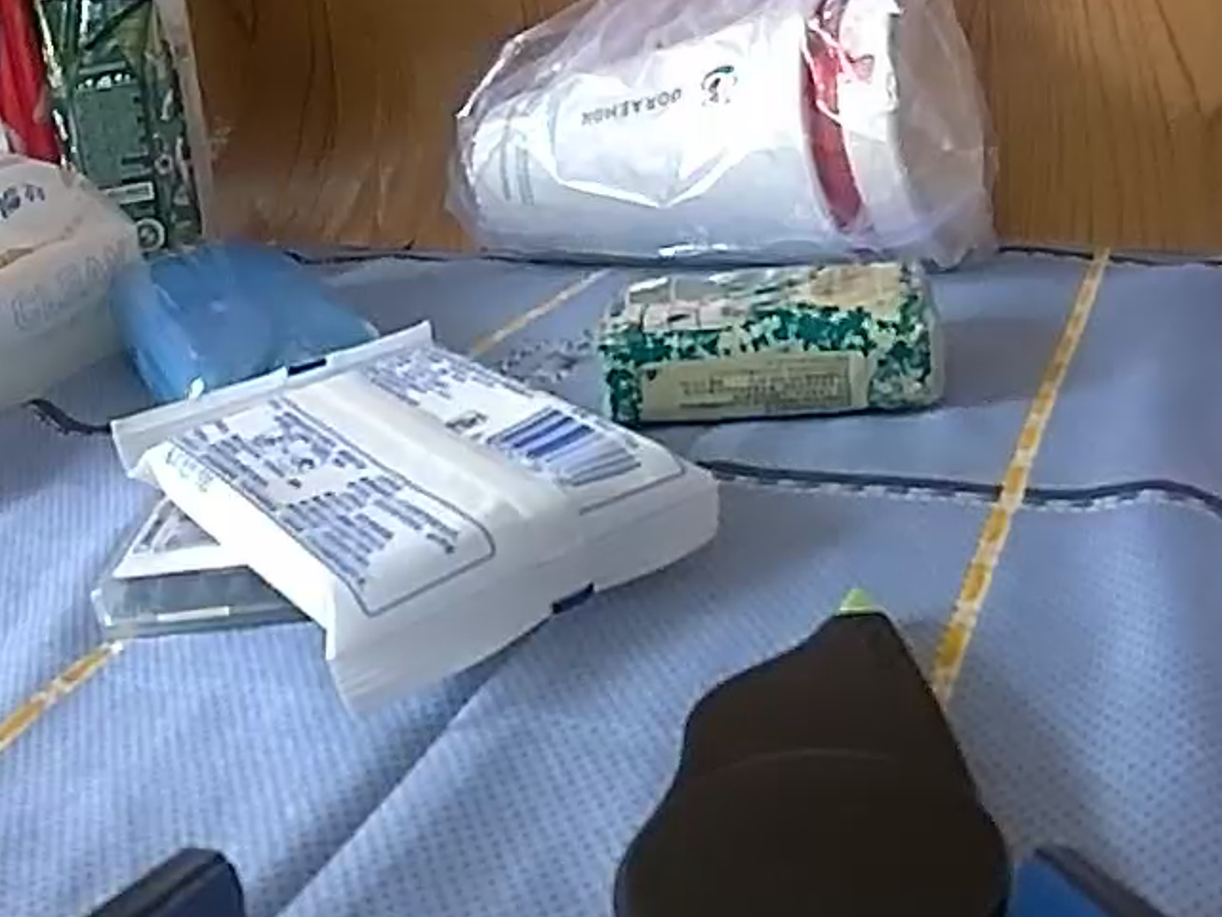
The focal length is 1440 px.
From the camera's view, to catch the white wipes pack before it topples sideways into the small green-patterned tissue packet at (773, 349), put the support on its right or left side?
Right
When passing the white wipes pack over to the small green-patterned tissue packet at (773, 349), does the object travel rightward in the photo?
Yes
Which of the small green-patterned tissue packet at (773, 349) or the white wipes pack has the larger y coordinate if y increases downward in the image?
The white wipes pack
